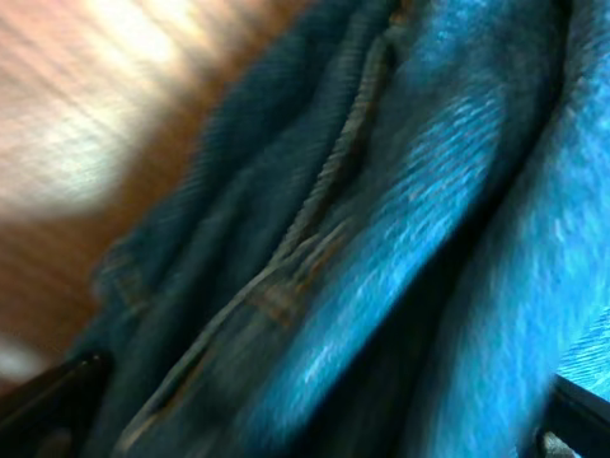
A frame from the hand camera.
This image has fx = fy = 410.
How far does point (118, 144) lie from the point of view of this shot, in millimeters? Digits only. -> 95
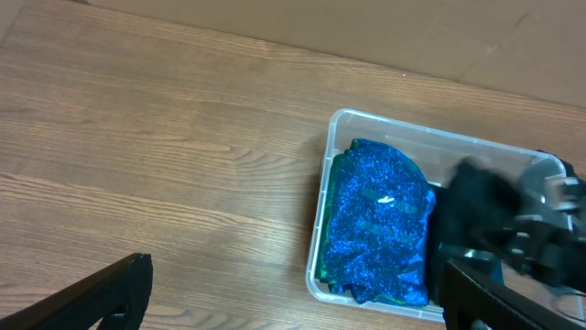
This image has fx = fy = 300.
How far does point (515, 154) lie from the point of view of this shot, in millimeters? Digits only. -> 484
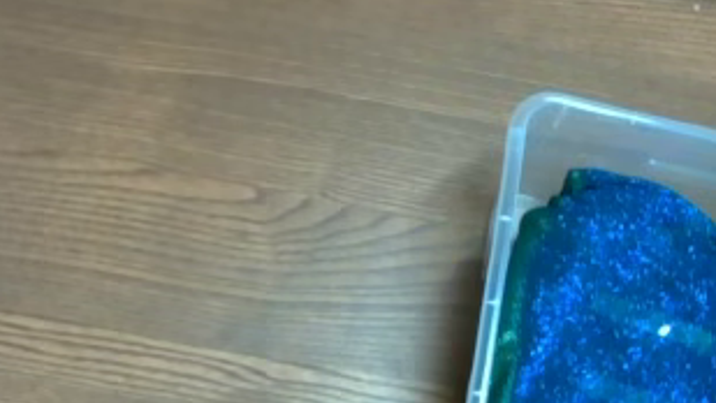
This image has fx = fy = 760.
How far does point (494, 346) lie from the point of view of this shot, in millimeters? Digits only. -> 409
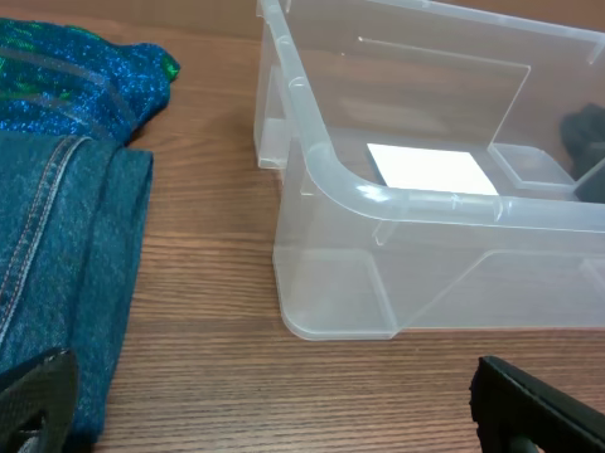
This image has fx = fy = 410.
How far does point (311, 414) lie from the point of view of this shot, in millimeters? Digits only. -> 227
